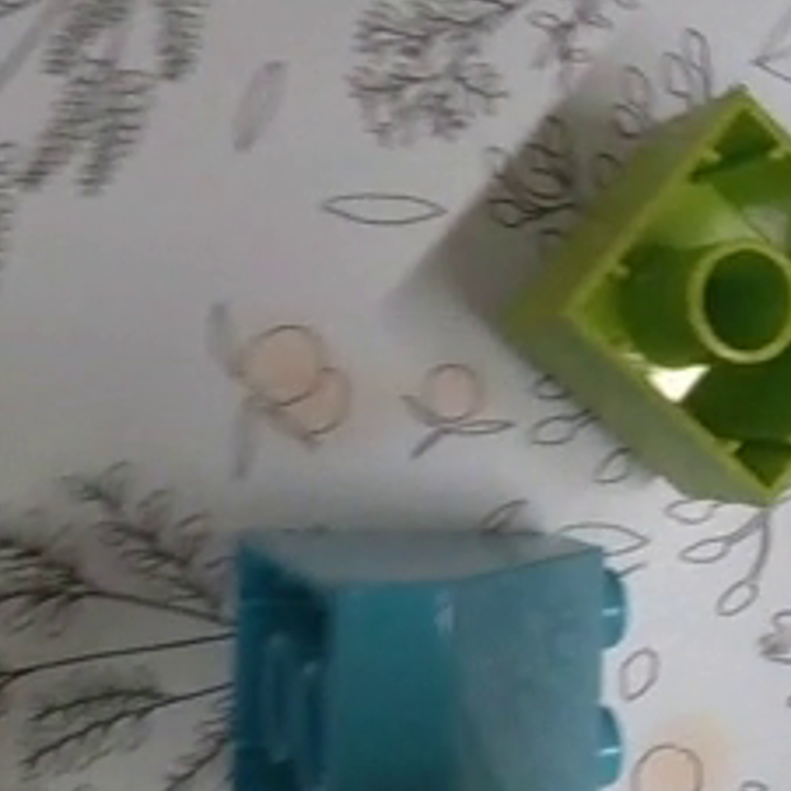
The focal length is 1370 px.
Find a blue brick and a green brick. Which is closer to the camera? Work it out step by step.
Blue brick: pixel (421, 743), depth ≈ 11.1 cm
Green brick: pixel (726, 288), depth ≈ 15.2 cm
Compare the depths: 11.1 < 15.2
Closer to the camera: blue brick
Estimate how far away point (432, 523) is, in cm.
16.1
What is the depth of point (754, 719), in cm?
16.8
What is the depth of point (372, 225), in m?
0.159
